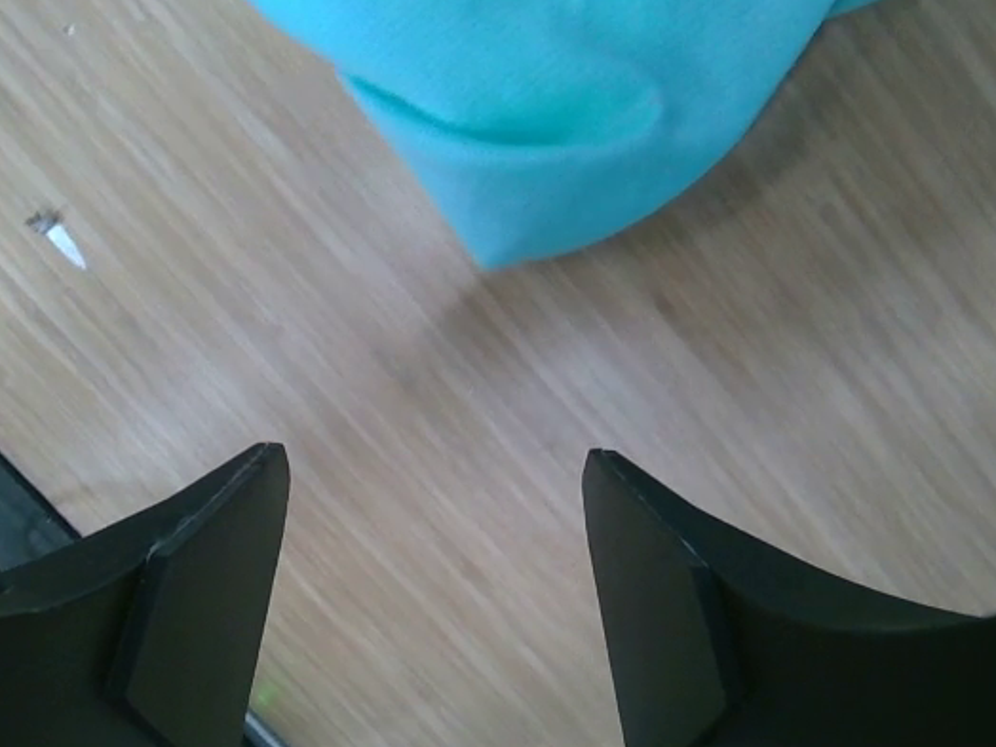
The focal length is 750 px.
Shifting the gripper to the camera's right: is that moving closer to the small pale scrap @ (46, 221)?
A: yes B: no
B
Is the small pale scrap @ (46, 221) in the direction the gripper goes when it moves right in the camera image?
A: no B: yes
A
